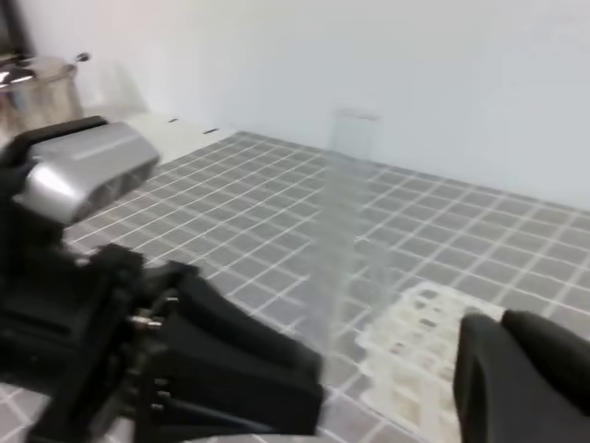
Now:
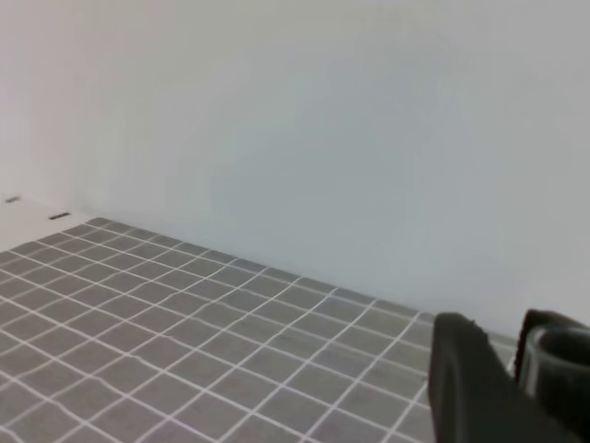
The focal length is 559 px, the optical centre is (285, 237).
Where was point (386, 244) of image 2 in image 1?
[452, 137]
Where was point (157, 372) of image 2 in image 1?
[303, 219]
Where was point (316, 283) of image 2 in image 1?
[402, 169]
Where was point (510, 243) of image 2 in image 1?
[535, 131]
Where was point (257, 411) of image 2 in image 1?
[365, 236]
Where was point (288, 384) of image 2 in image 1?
[383, 224]
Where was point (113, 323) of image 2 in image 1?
[270, 195]
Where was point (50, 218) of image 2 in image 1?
[204, 133]
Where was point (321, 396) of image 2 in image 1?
[404, 229]
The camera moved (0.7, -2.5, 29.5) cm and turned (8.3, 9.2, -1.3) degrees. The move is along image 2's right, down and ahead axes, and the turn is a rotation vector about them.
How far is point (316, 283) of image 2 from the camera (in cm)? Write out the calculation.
Same point in image 1: (402, 169)
Lens distortion: small
Without the rotation = (402, 169) rotated by (-8.3, -9.2, 1.3) degrees = (311, 253)
Shift in y = 253 − 283 = -30 px
Pixels from centre = 253 − 237 = 16 px
Depth = (focal length × move down − pixels from centre × move ahead) ÷ shift = (559 × (-2.5) − 16 × 29.5) ÷ (-30) = (-1397.5 − 472) ÷ (-30) = -1869.5 ÷ (-30) = 62.3 cm
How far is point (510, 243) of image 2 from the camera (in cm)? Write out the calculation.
Same point in image 1: (535, 131)
Lens distortion: small
Without the rotation = (535, 131) rotated by (-8.3, -9.2, 1.3) degrees = (432, 221)
Shift in x = 432 − 510 = -78 px
Pixels from centre = 432 − 285 = 147 px
Depth = (focal length × move right − pixels from centre × move ahead) ÷ shift = (559 × 0.7 − 147 × 29.5) ÷ (-78) = (391.3 − 4336.5) ÷ (-78) = -3945.2 ÷ (-78) = 50.6 cm
